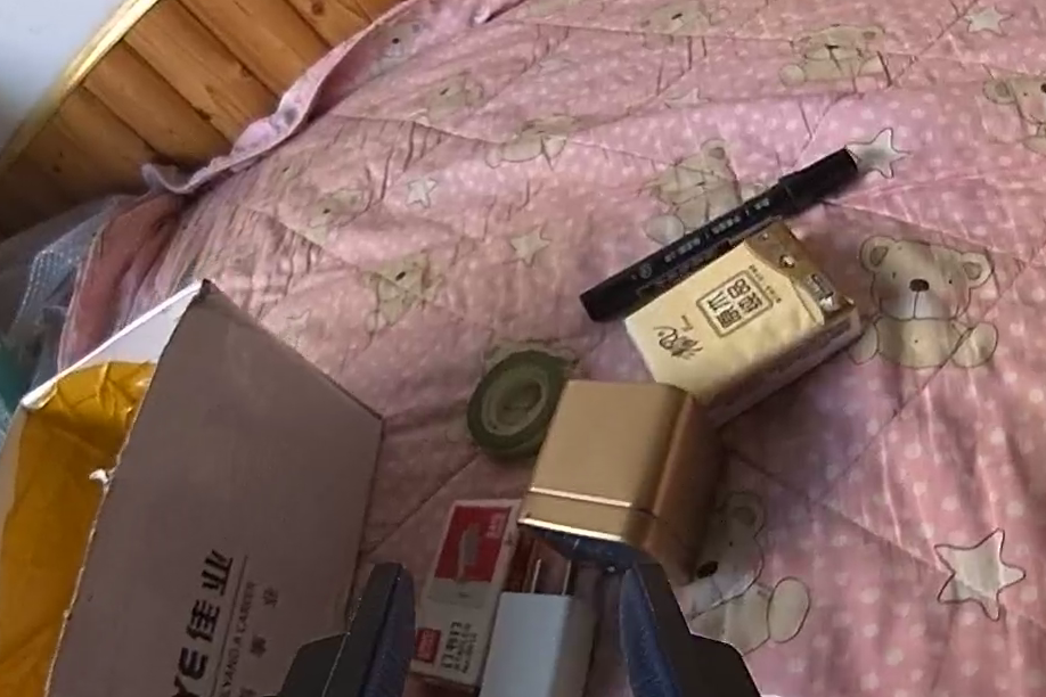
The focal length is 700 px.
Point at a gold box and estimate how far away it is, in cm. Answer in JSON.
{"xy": [627, 470], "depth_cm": 20.3}
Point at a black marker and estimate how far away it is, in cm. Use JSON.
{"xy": [759, 208], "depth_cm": 27.0}
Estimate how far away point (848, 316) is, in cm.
21.5
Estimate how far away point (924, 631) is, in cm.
16.8
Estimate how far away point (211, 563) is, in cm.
23.9
